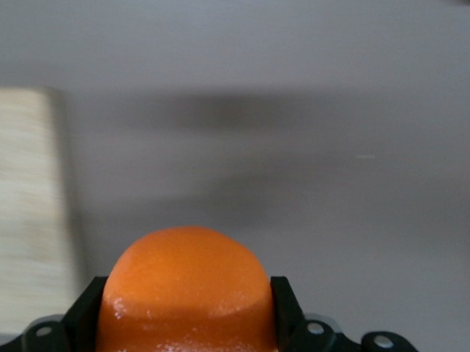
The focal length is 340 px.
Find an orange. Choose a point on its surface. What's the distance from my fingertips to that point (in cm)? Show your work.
Where the fingertips would meet: at (189, 289), depth ≈ 16.4 cm
Orange: at (187, 301), depth ≈ 12.0 cm
Forward = object depth − fingertip depth = 12.0 − 16.4 = -4.4 cm
Right of the fingertips ≈ 0.2 cm
Down from the fingertips ≈ -1.3 cm
Distance = √(forward² + right² + down²) = √((-4.4)² + 0.2² + (-1.3)²) = 4.6 cm
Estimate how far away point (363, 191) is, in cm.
29.2
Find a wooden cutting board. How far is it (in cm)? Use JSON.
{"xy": [2, 268], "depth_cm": 30.8}
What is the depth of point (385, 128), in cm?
27.3
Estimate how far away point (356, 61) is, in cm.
25.7
